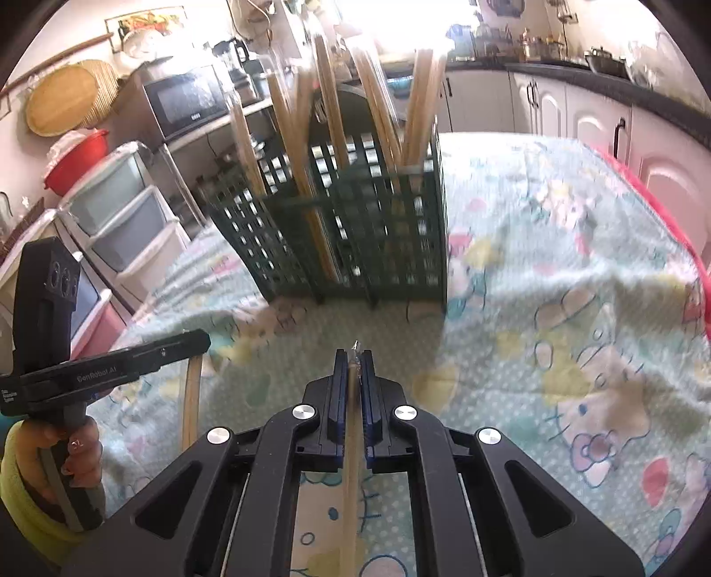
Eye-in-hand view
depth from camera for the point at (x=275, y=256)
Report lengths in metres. Approx. 0.215 metres.
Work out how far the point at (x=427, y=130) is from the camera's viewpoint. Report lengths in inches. Approx. 6.0 inches.
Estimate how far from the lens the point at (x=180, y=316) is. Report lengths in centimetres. Approx. 29.1 centimetres.
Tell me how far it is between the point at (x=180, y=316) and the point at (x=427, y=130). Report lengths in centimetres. Approx. 32.9 centimetres.
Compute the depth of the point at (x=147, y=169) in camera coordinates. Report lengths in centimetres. Approx. 68.3 centimetres.
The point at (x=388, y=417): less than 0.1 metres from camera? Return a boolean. True
